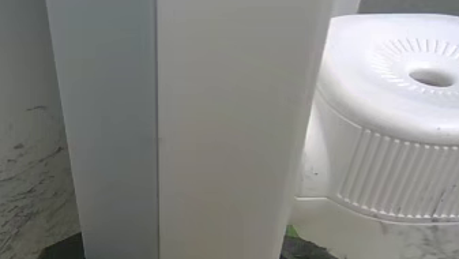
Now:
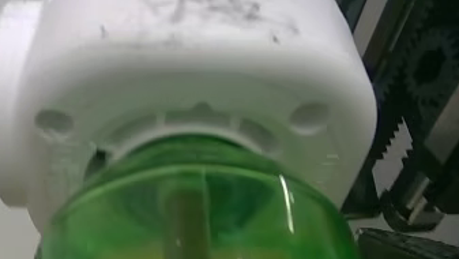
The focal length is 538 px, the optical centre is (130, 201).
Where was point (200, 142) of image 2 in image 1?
out of view
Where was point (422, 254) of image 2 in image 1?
on the gripper
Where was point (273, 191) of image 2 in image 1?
out of view
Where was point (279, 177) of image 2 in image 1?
out of view
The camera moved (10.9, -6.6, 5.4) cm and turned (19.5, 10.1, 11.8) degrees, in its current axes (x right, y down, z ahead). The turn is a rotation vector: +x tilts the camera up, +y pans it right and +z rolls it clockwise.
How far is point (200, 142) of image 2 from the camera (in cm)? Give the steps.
In image 1: out of view, so can't triangulate
Depth by eye ≈ 7.5 cm
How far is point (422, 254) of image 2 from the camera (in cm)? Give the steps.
In image 1: it moves with the camera, so can't triangulate
Depth by eye ≈ 7.9 cm
